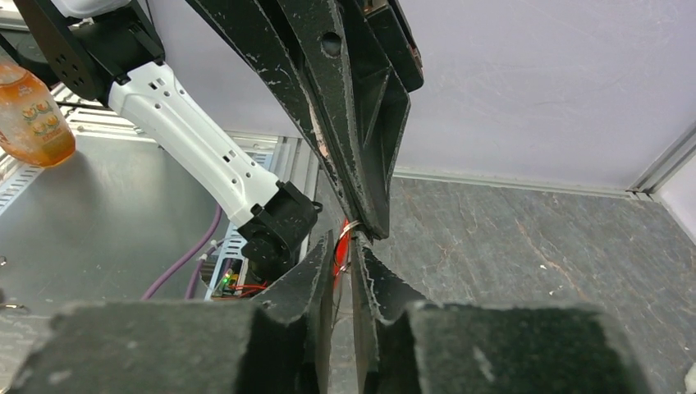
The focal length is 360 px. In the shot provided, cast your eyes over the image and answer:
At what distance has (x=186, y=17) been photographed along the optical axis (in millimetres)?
566

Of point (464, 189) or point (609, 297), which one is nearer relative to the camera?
point (609, 297)

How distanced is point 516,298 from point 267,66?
519mm

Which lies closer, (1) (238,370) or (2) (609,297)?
(1) (238,370)

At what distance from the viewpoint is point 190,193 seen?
1.948 feet

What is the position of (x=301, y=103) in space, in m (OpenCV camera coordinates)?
(-0.018, -0.039, 0.144)

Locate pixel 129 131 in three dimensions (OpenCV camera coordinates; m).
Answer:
(-0.421, -0.129, 0.683)

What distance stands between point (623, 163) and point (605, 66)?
261 mm

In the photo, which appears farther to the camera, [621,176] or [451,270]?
[621,176]

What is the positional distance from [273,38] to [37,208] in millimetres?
607

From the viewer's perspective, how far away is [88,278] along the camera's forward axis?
471 mm

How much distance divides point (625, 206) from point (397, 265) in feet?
1.664

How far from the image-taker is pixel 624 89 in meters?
0.628

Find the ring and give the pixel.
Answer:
(350, 226)

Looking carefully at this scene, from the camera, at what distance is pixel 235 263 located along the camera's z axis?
1.678ft

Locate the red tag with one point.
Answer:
(341, 250)

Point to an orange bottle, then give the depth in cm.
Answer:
(29, 107), 52.5 cm

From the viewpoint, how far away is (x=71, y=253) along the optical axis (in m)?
0.494

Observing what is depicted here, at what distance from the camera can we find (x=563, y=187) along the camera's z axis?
2.359 ft

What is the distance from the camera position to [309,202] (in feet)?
1.440
